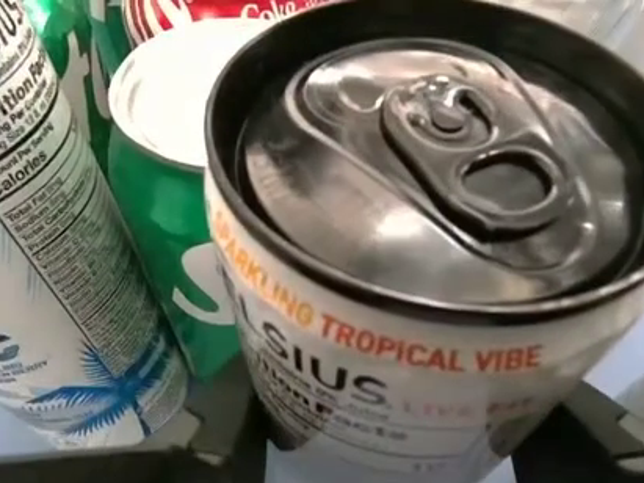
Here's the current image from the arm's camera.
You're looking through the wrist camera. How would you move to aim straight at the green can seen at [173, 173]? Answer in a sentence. The planar move that aligns the end effector with the green can seen at [173, 173] is 4.5 cm left and 4.1 cm up.
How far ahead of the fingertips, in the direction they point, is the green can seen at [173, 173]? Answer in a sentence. Along the tool axis, the green can seen at [173, 173] sits beyond the tool tip by 0.9 cm.
